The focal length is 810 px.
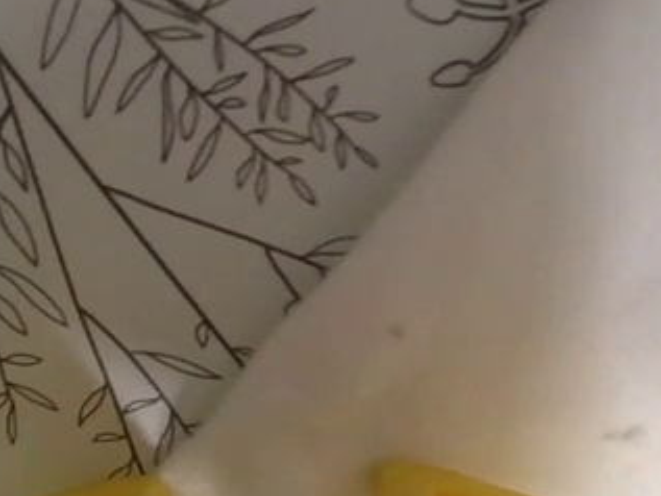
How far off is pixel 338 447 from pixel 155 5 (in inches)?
2.10

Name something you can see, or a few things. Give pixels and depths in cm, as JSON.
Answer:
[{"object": "t-shirt", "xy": [624, 224], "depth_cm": 8.5}]

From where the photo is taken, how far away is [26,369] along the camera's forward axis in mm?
81

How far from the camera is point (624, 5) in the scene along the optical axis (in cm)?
7.3

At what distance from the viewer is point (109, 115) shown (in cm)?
7.0

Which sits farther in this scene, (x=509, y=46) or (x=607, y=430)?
(x=607, y=430)

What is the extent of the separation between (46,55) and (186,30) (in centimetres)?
1.2

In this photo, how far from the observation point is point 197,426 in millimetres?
89

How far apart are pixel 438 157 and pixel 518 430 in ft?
0.122

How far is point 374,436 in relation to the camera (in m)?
0.094

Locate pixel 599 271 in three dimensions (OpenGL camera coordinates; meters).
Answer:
(0.028, -0.002, -0.088)

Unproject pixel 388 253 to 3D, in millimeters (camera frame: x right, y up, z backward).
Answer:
(6, 0, -82)

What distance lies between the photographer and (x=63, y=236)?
7.5 centimetres

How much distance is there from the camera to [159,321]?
81 millimetres

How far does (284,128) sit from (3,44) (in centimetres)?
2.5

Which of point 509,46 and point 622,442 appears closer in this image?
point 509,46

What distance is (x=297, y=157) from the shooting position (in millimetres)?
75
